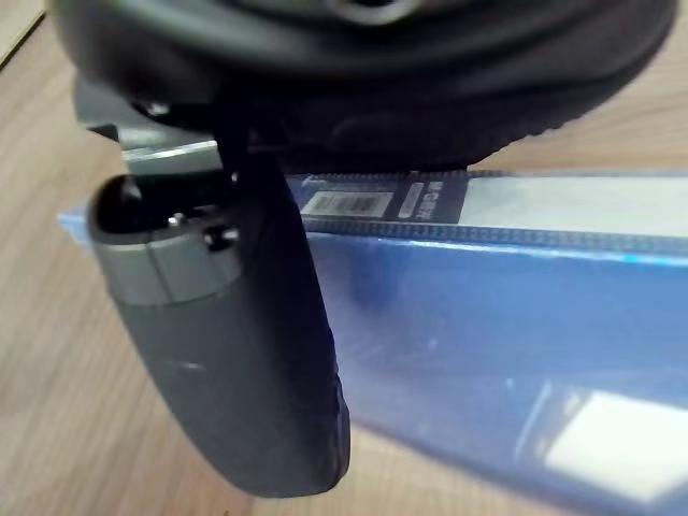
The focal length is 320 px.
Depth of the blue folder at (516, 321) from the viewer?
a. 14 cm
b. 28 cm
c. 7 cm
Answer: c.
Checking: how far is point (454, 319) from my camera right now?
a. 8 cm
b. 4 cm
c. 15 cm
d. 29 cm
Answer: a.
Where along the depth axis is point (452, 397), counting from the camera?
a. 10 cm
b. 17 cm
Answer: a.
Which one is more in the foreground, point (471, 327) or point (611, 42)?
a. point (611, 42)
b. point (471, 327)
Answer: a.
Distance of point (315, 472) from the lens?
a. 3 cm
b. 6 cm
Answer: b.
